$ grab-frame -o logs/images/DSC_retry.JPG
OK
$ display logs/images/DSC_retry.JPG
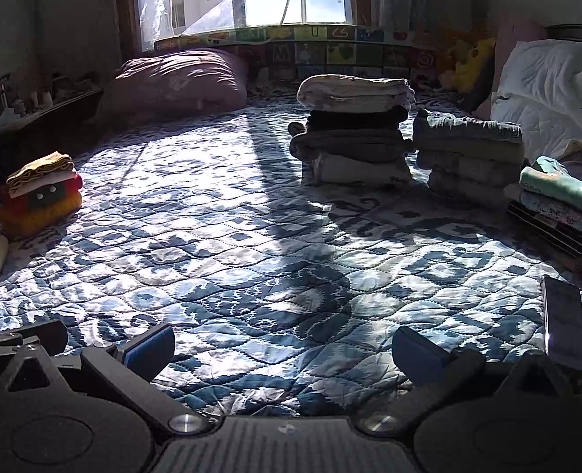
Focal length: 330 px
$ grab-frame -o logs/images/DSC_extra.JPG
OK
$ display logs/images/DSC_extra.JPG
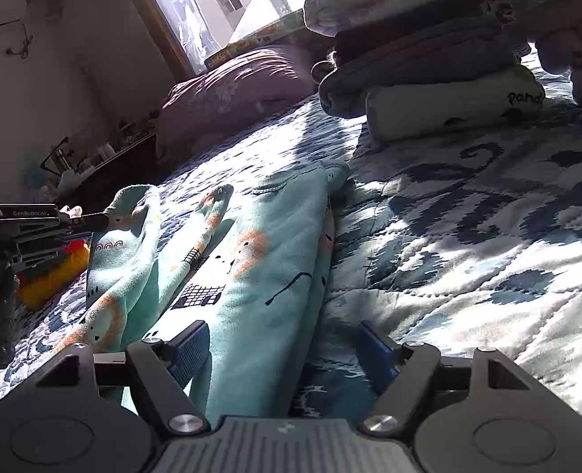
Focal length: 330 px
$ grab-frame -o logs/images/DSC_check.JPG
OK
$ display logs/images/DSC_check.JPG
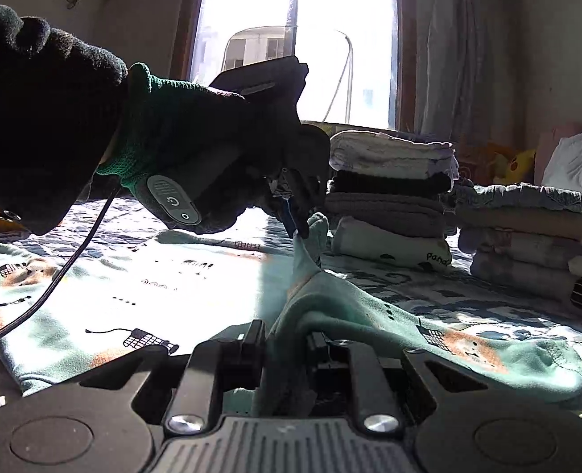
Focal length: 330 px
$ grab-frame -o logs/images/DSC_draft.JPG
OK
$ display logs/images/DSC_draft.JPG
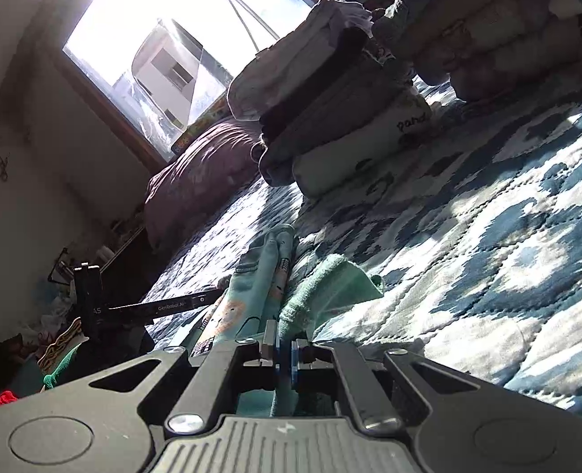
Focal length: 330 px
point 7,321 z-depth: 132.4 centimetres
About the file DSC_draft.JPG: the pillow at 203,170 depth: 132.1 centimetres
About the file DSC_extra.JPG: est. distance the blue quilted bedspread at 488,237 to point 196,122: 126.6 centimetres
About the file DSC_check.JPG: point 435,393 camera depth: 6.2 centimetres
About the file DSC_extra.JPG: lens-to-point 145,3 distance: 151.5 centimetres
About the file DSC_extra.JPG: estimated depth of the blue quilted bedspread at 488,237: 15.3 centimetres
